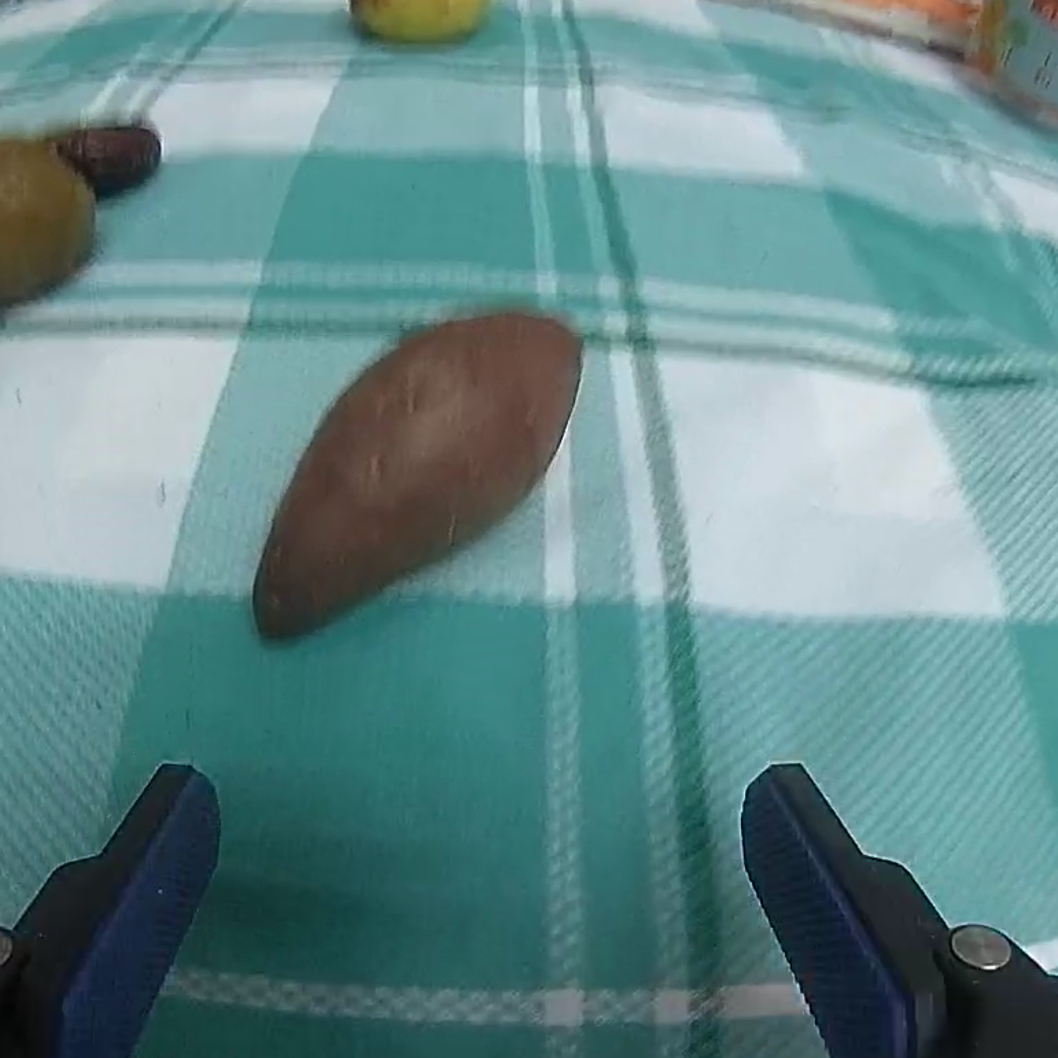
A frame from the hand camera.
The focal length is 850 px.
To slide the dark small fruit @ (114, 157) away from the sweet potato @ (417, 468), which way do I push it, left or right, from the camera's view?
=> left
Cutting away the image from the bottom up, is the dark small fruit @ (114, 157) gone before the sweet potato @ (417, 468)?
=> no
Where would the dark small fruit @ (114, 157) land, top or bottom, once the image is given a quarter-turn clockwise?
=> top
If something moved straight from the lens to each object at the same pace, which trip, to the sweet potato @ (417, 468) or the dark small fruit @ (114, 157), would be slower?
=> the dark small fruit
